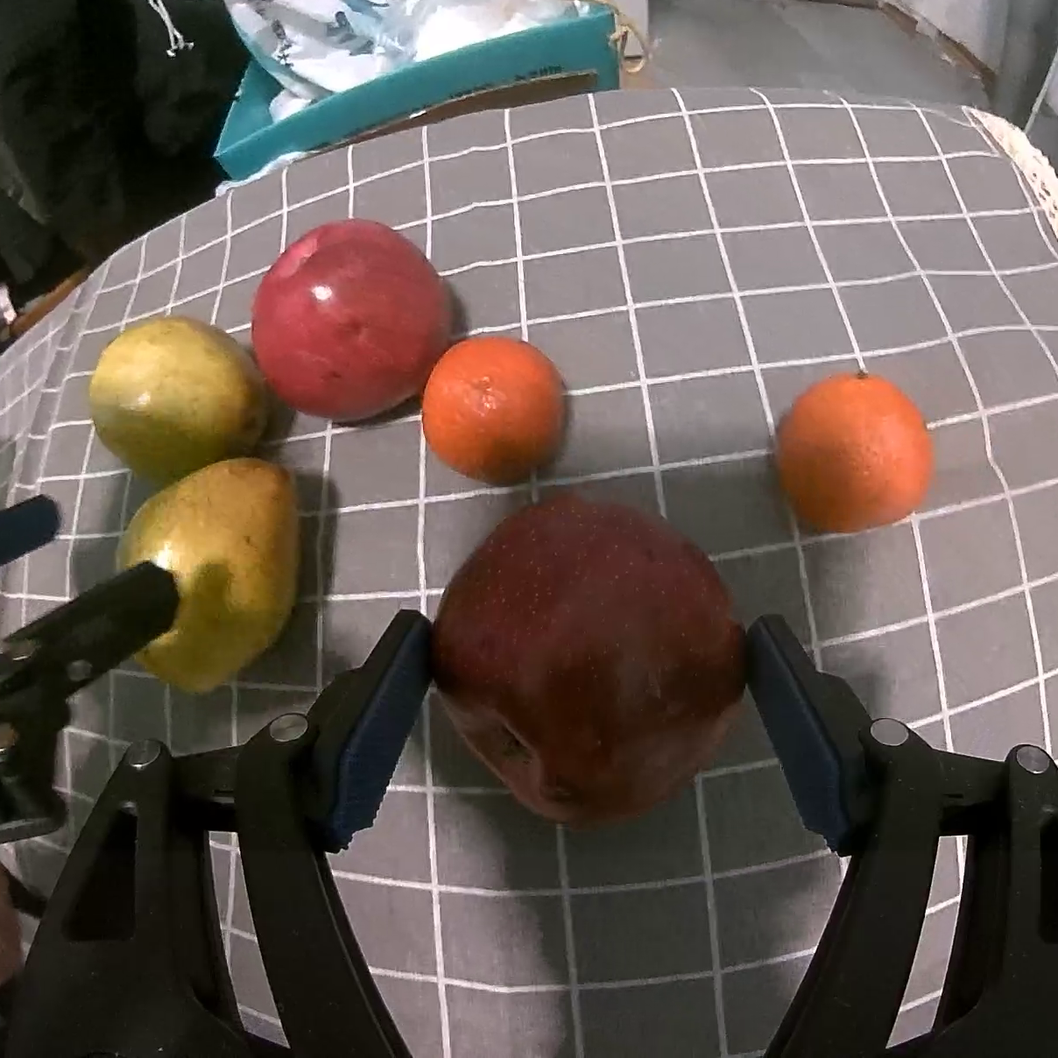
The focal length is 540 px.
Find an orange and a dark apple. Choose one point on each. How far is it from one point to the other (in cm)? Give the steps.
Orange: at (495, 419), depth ≈ 14.6 cm
Dark apple: at (591, 647), depth ≈ 9.0 cm
Gap in the image plane ≈ 5.3 cm
Depth gap = 14.6 - 9.0 = 5.6 cm
Total distance = √(gap in the image plane² + depth gap²) = √(5.3² + 5.6²) = 7.7 cm
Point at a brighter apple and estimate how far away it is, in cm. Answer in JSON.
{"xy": [350, 319], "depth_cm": 14.2}
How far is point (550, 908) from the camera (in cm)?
12.0
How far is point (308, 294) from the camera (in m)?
0.138
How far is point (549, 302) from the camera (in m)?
0.199
